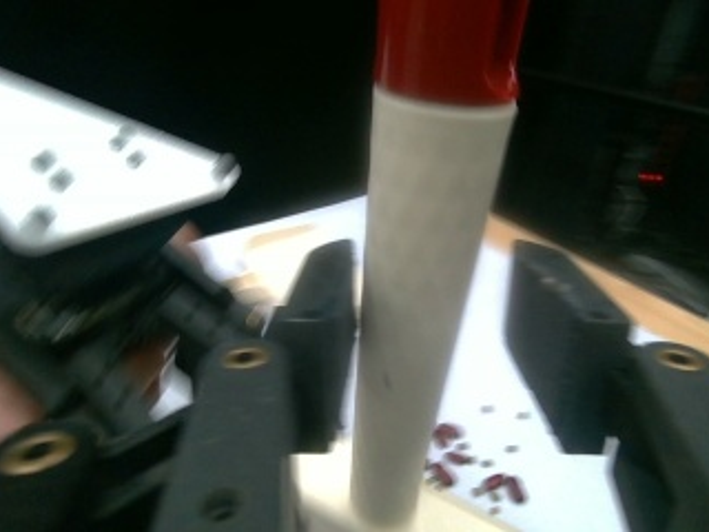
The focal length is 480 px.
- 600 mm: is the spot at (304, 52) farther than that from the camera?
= Yes.
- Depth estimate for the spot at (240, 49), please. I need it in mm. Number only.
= 748
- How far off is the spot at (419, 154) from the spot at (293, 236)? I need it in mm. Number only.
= 502
